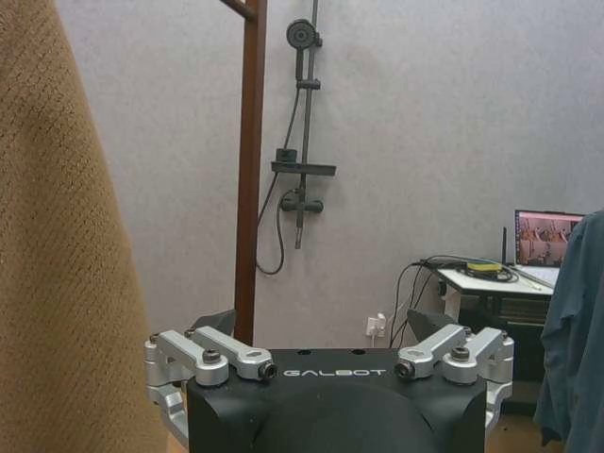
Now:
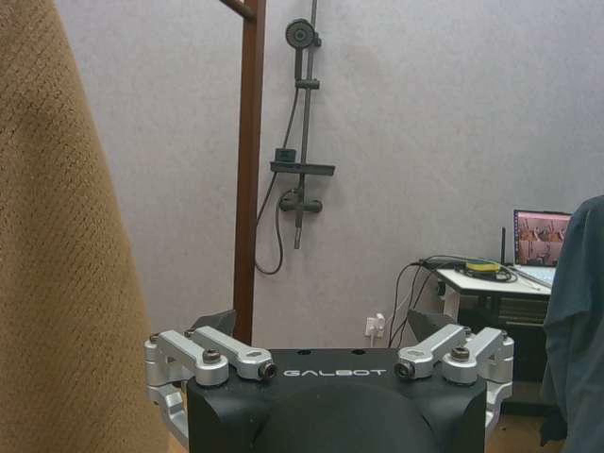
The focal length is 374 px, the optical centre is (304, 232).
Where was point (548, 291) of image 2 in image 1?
[550, 291]
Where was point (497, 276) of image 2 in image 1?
[498, 277]
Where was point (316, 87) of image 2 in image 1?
[317, 87]
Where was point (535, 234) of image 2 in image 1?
[536, 234]
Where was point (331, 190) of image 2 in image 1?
[332, 190]
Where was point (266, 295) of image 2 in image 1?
[267, 295]
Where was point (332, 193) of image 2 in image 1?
[333, 194]
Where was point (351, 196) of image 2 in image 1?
[352, 196]
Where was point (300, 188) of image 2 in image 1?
[301, 188]
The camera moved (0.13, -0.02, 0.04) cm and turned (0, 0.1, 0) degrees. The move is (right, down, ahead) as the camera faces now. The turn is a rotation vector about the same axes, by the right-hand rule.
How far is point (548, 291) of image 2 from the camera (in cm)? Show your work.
In image 1: (550, 291)
Lens distortion: small
With the camera's turn undone = (550, 291) rotated by (0, -0.1, 0) degrees = (549, 291)
Shift in x = 549 − 548 = 1 px, too small to triangulate
Depth ≈ 124.5 cm
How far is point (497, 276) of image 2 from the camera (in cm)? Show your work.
In image 1: (498, 277)
Lens distortion: small
With the camera's turn undone = (498, 277) rotated by (0, -0.1, 0) degrees = (497, 277)
Shift in y = 277 − 276 = 1 px, too small to triangulate
Depth ≈ 138.2 cm
